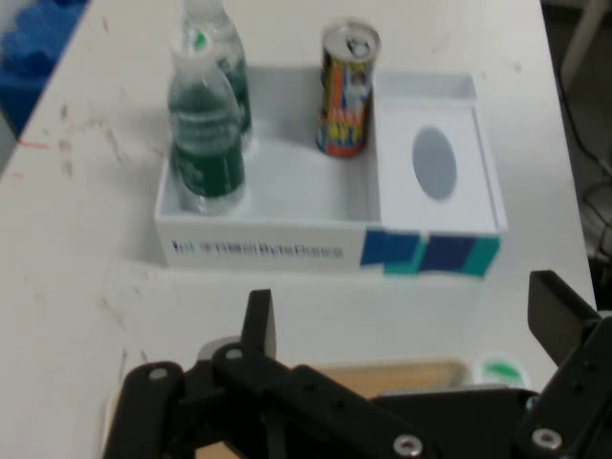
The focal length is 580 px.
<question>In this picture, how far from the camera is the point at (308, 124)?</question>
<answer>64.7 centimeters</answer>
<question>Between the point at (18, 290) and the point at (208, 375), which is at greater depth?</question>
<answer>The point at (18, 290)</answer>
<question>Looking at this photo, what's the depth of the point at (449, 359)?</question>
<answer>49.0 centimeters</answer>
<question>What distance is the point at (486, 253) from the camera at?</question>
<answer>51.6 centimeters</answer>
